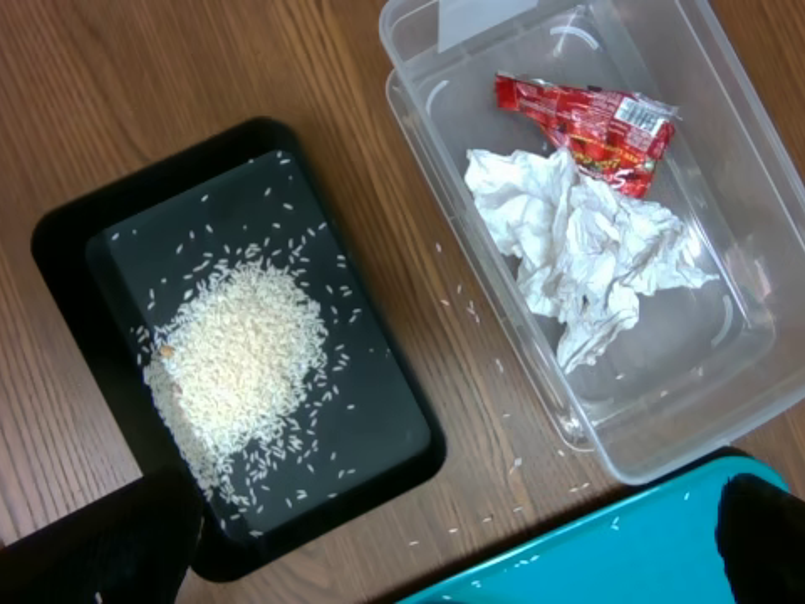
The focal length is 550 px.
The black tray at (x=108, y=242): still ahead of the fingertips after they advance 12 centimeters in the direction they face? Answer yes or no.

Yes

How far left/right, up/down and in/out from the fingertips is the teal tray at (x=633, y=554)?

Right: 13.1 centimeters, then down: 28.3 centimeters, then forward: 21.8 centimeters

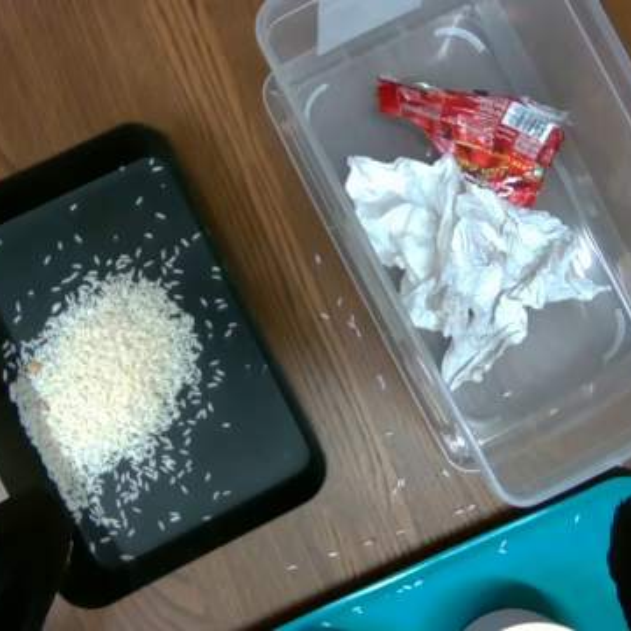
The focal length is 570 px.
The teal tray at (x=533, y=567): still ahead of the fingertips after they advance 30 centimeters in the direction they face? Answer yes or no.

No

